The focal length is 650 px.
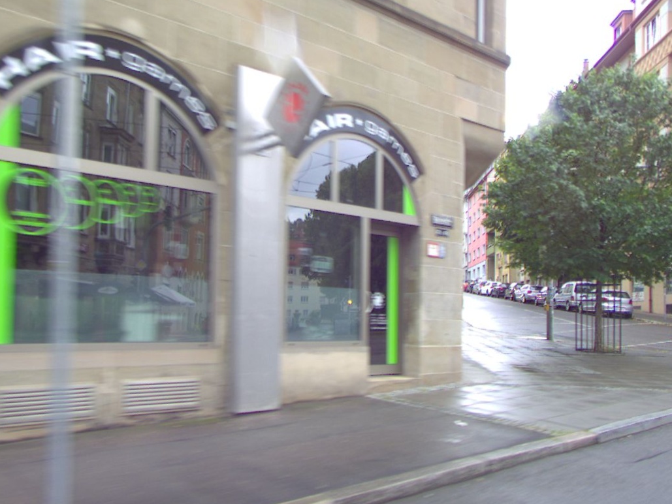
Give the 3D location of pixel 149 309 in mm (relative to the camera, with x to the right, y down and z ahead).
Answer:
(-1956, 582, 6639)

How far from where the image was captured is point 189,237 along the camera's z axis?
7759 millimetres

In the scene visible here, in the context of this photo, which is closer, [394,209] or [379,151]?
[379,151]

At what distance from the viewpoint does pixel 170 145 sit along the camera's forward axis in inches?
345

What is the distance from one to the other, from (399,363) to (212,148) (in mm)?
4316

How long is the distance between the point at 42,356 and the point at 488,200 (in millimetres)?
14247

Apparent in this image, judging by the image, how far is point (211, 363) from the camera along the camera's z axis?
7.03 m

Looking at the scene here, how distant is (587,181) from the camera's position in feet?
49.0

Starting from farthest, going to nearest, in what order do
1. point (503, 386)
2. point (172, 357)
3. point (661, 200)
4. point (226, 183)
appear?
point (661, 200), point (503, 386), point (226, 183), point (172, 357)

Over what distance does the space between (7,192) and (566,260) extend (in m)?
12.0

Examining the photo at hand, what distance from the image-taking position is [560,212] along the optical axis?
48.5 feet

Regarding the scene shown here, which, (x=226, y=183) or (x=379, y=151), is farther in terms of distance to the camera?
(x=379, y=151)

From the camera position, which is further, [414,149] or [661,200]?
[661,200]

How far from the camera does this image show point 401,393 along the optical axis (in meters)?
8.67

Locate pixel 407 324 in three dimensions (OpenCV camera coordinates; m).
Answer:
(1.05, 1.04, 9.81)

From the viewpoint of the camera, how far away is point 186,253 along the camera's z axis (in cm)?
701

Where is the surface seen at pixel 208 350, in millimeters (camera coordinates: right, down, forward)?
(-1416, 1044, 7031)

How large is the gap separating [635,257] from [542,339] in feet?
16.0

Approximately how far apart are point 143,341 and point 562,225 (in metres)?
11.4

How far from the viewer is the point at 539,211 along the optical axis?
52.1 feet

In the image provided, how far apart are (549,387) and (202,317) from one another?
17.5ft

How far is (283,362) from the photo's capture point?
7.80 meters

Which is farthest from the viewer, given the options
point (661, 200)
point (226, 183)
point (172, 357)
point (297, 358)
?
point (661, 200)
